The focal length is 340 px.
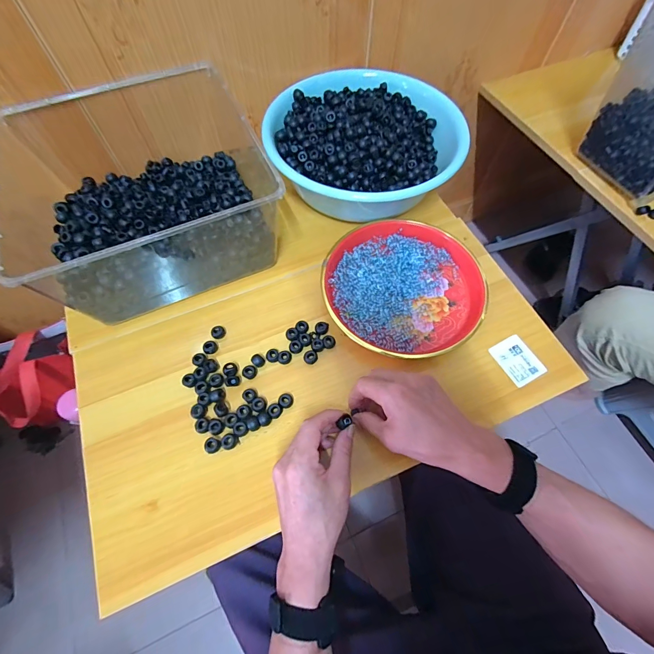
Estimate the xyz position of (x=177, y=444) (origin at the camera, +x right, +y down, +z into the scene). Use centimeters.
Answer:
(-17.2, 13.6, 39.2)

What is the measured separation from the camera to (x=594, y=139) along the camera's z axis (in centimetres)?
56.2

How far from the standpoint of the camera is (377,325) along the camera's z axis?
45.0 centimetres

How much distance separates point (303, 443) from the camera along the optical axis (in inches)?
12.84

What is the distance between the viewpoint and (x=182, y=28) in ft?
1.470

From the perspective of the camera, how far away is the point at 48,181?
1.708 feet

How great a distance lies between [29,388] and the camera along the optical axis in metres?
0.636

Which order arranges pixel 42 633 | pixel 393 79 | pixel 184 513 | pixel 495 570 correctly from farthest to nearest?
1. pixel 42 633
2. pixel 393 79
3. pixel 495 570
4. pixel 184 513

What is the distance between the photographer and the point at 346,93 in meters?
0.562

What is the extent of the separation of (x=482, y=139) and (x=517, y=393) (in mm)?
798

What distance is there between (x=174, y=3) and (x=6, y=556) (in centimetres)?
109.3

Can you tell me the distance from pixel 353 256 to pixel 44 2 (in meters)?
0.453

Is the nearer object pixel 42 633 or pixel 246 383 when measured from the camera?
pixel 246 383

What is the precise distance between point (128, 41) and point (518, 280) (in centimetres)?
110.6

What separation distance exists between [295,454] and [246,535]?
12.5cm

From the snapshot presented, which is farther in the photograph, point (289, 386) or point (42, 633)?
point (42, 633)

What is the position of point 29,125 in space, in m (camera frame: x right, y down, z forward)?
(-0.404, -0.275, 0.462)

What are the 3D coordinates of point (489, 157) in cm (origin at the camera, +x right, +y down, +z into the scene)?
(45.3, -47.4, 94.8)

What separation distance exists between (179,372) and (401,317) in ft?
0.965

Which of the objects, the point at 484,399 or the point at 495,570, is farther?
the point at 495,570

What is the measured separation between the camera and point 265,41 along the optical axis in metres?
0.499

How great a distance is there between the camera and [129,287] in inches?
15.95

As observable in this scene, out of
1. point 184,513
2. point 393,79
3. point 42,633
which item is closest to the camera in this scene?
point 184,513
